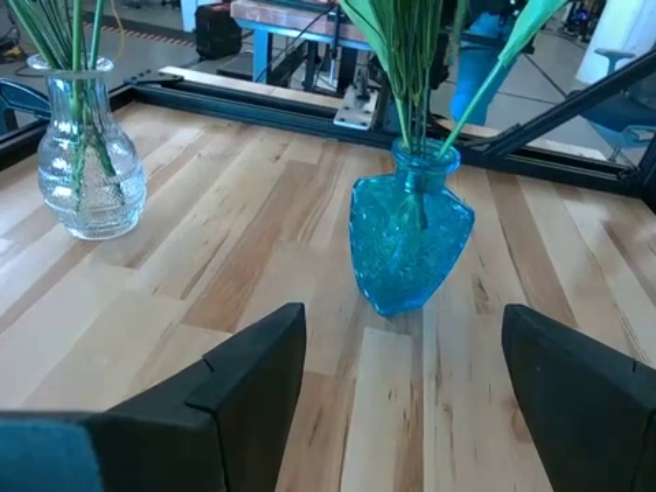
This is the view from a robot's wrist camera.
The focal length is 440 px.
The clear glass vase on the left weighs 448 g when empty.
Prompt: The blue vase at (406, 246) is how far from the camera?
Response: The distance between the lens and the blue vase at (406, 246) is 0.293 m.

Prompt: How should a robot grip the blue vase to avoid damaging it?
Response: Gently, since glass can break

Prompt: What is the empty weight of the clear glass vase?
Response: 448 g

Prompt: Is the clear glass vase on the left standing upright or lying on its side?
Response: It is standing upright.

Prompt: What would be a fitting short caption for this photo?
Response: Two glass vases on a wooden table

